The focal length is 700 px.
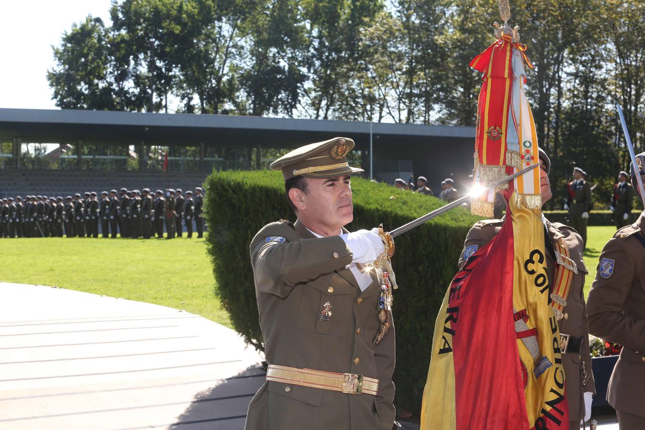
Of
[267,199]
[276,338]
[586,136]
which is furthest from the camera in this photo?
[586,136]

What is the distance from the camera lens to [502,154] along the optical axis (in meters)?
3.49

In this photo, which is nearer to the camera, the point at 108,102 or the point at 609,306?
the point at 609,306

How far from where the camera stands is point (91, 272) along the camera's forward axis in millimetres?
13438

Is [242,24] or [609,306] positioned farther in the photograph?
[242,24]

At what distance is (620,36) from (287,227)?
45.2 m

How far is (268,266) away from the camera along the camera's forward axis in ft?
7.63

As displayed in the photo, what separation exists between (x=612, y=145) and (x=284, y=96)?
993 inches

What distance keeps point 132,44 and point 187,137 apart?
15135 millimetres

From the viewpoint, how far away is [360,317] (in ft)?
8.71

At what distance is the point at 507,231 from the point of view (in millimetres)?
3420

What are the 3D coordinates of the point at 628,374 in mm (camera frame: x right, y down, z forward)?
(1473, 768, 3344)

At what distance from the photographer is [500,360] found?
3203 millimetres

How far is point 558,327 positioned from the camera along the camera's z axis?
131 inches

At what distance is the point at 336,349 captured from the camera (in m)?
2.59

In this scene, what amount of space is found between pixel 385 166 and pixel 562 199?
1111 centimetres

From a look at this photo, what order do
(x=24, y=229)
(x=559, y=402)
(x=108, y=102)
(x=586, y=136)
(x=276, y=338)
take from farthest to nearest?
(x=108, y=102)
(x=586, y=136)
(x=24, y=229)
(x=559, y=402)
(x=276, y=338)

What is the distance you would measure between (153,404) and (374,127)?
34.3 metres

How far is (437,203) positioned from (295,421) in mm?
3312

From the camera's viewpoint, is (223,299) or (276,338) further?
(223,299)

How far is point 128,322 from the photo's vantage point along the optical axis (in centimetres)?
834

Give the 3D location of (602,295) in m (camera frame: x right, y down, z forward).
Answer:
(1.35, 0.38, 3.34)

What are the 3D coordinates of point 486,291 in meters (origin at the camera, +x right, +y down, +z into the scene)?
(0.79, 0.37, 3.35)
